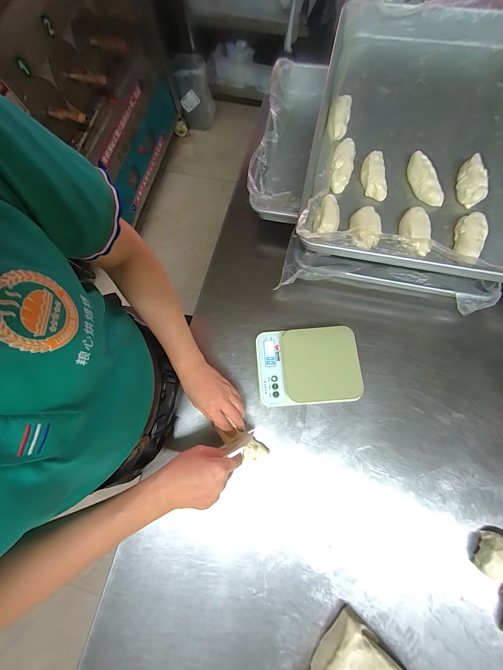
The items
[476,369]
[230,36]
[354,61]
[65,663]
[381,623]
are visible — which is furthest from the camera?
[230,36]

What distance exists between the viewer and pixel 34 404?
0.530 feet

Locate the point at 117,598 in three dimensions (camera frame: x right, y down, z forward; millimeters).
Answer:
(-224, 441, 398)

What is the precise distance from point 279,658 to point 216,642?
102mm

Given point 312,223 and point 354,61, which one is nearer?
point 312,223

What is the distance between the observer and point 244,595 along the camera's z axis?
40.2 cm

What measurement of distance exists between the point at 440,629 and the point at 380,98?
99.1 cm

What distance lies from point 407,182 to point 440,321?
0.982ft

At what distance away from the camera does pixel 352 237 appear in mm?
470

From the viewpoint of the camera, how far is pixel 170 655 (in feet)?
1.255

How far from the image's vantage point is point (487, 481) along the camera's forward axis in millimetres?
426

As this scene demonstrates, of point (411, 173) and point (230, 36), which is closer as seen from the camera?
point (411, 173)

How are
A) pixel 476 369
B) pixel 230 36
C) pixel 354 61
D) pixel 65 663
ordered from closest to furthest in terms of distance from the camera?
1. pixel 476 369
2. pixel 354 61
3. pixel 65 663
4. pixel 230 36

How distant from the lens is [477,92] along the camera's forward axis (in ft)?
1.661

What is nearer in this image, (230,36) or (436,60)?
(436,60)

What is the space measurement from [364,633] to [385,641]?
2.16 inches

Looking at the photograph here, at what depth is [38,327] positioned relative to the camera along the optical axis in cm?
16.2

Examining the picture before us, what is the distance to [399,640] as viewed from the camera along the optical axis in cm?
37.9

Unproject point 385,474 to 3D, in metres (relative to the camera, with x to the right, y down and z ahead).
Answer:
(0.250, 0.260, 0.442)

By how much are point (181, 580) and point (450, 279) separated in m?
0.752

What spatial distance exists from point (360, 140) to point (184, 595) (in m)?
0.915

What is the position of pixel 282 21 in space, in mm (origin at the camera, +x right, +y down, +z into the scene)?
(166, -1667, 1261)

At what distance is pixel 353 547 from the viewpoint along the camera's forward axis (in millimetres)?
415
